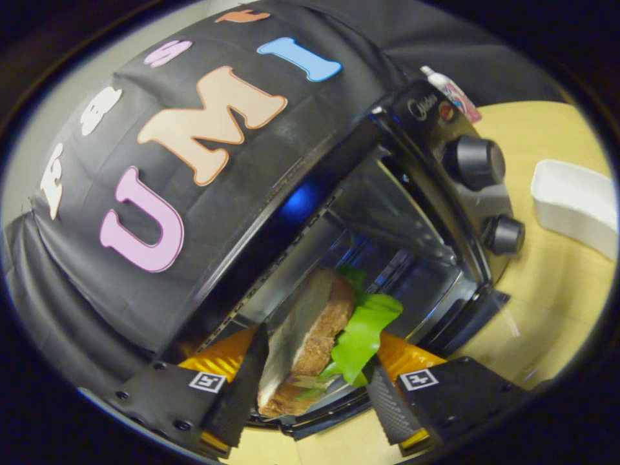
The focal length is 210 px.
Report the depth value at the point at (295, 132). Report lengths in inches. 20.2 inches
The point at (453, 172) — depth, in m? 0.079 metres
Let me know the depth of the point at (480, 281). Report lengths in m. 0.126 metres
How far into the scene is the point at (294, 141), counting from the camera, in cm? 52.0 centimetres
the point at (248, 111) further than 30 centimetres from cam yes
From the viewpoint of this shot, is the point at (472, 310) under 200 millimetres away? yes
